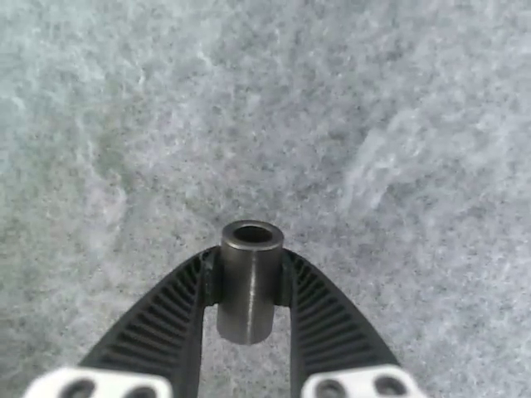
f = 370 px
**How wide is the short dark grey metal sleeve at (249, 290), for grasping purposes? Answer in a sentence.**
The short dark grey metal sleeve at (249, 290) has a width of 0.7 inches.

**From the image, estimate how long the short dark grey metal sleeve at (249, 290) really is. Answer in a sentence.**
The real-world length of the short dark grey metal sleeve at (249, 290) comes to approximately 1.5 inches.

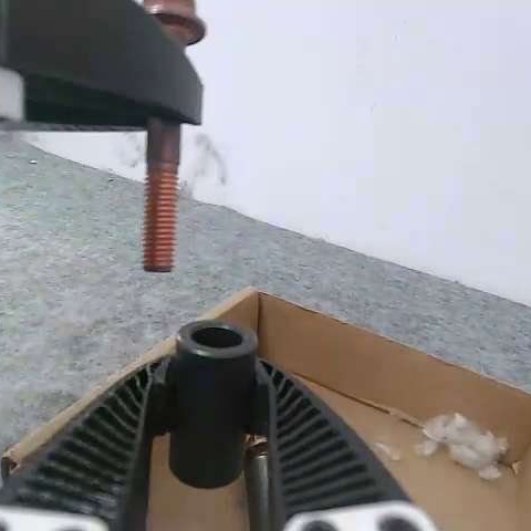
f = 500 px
**How wide is the sleeve at (210, 399), for grasping purposes? Answer in a sentence.**
The sleeve at (210, 399) has a width of 0.7 inches.

**From the image, estimate how long the sleeve at (210, 399) really is. Answer in a sentence.**
The real-world length of the sleeve at (210, 399) comes to approximately 1.6 inches.

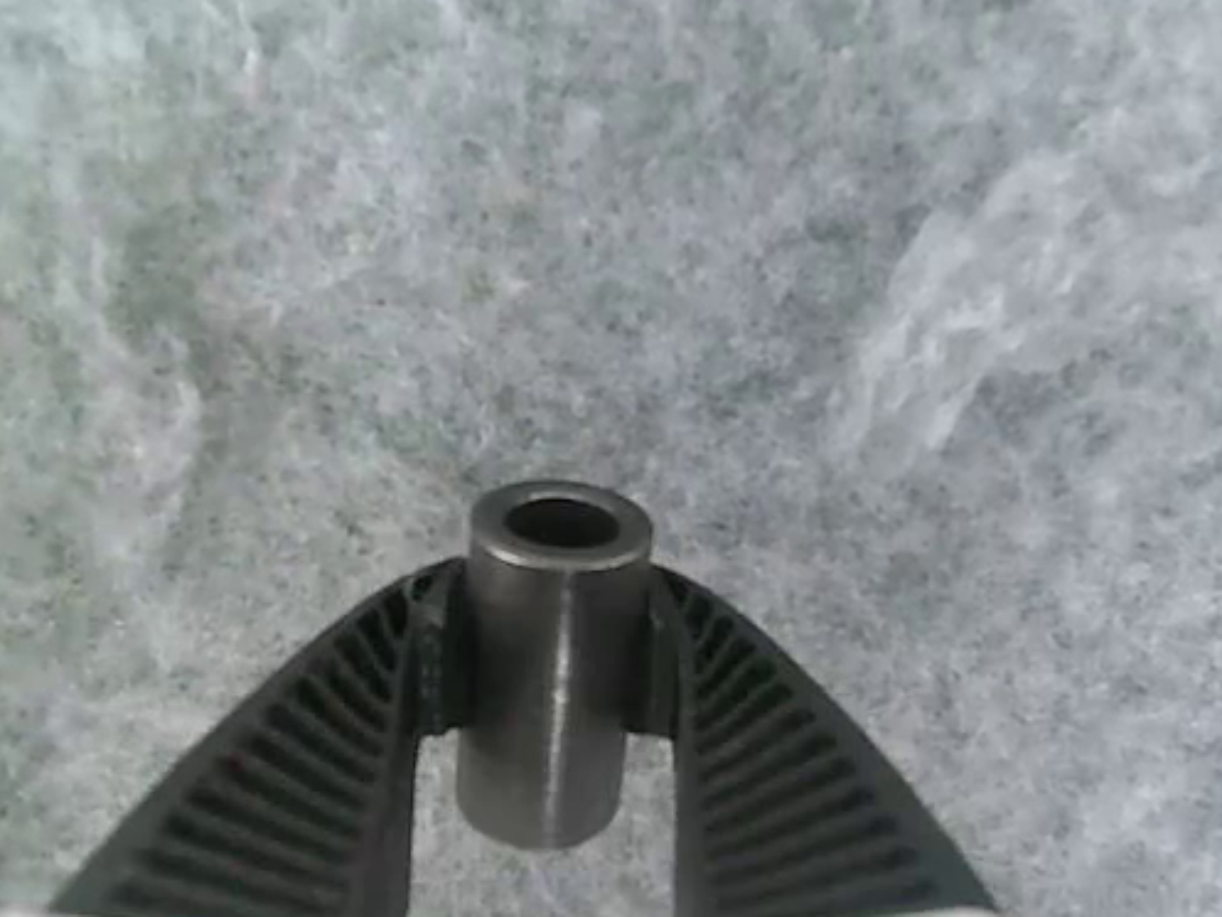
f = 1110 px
**How wide is the dark sleeve at (554, 689), for grasping purposes? Answer in a sentence.**
The dark sleeve at (554, 689) has a width of 0.7 inches.

**From the image, estimate how long the dark sleeve at (554, 689) really is. Answer in a sentence.**
The real-world length of the dark sleeve at (554, 689) comes to approximately 1.5 inches.

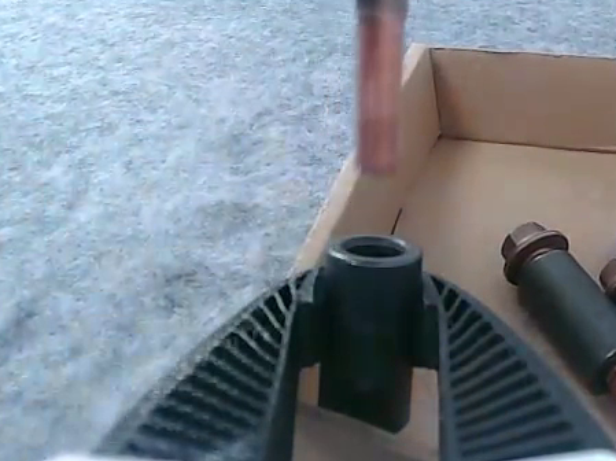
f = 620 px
**How wide is the black sleeve at (371, 350), for grasping purposes? Answer in a sentence.**
The black sleeve at (371, 350) has a width of 0.8 inches.

**From the image, estimate how long the black sleeve at (371, 350) really is. Answer in a sentence.**
The real-world length of the black sleeve at (371, 350) comes to approximately 1.4 inches.

